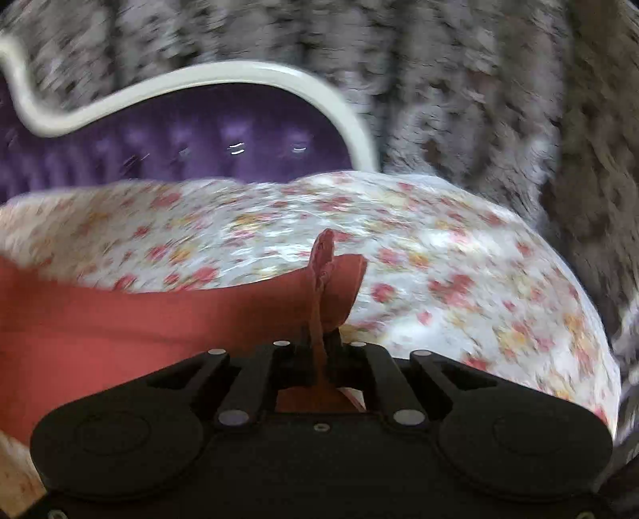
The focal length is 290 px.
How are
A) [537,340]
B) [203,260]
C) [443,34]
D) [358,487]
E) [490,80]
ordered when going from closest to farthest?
[358,487] < [537,340] < [203,260] < [443,34] < [490,80]

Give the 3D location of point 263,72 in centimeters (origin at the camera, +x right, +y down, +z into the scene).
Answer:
(-10.1, -31.8, 42.7)

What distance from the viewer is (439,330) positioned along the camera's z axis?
0.233m

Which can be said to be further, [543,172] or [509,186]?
[509,186]

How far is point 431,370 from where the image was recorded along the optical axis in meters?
0.076

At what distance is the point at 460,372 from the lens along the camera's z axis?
74 millimetres

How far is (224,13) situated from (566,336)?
731 millimetres

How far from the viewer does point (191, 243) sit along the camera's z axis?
0.320 m

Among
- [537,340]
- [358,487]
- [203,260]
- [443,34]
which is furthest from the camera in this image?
[443,34]

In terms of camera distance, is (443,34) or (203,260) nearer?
(203,260)

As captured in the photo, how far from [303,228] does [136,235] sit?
0.221 metres

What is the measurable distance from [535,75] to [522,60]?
0.037 meters

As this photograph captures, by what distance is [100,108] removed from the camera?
434 millimetres

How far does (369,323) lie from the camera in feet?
0.772

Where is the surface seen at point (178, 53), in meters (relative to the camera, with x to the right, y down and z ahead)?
(-0.276, -0.392, 0.416)

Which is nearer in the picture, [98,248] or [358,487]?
[358,487]

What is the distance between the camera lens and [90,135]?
43.7cm

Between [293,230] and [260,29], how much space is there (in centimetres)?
37.9

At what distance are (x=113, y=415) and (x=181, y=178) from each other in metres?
0.513

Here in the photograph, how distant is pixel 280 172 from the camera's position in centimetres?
48.9

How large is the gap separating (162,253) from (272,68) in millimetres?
355

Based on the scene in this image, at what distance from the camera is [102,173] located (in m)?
0.470

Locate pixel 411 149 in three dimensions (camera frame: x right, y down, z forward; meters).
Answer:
(0.166, -0.206, 0.519)
